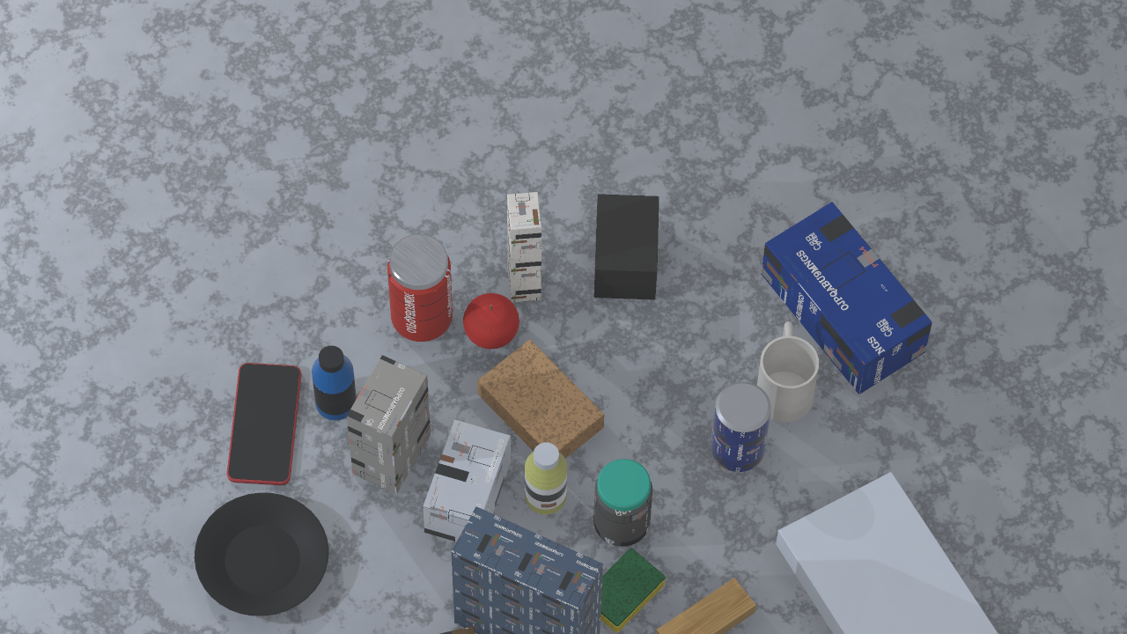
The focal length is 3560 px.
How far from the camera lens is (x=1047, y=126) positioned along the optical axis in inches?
178.65

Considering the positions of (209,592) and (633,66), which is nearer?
(209,592)

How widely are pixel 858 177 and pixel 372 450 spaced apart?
0.74 metres

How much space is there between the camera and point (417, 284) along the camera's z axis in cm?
425.6

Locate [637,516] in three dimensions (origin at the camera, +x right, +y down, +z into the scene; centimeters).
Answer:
(8.6, 23.5, 419.0)

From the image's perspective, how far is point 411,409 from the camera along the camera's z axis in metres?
4.18

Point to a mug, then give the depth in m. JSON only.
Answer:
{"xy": [789, 375], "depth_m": 4.368}

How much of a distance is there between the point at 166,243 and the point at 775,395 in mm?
790

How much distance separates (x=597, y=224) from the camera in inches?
172.47

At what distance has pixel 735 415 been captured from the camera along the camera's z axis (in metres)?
4.21

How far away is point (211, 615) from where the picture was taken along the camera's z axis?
4.22m

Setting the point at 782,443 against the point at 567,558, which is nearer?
the point at 567,558

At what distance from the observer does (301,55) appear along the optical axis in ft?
15.01

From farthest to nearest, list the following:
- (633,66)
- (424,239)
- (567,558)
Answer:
(633,66)
(424,239)
(567,558)

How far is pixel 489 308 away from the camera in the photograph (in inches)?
170.84

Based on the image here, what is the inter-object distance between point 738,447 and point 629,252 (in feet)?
0.96

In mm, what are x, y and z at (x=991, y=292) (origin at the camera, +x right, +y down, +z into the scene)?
(533, -30, 4428)

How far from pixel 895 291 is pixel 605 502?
0.46 meters
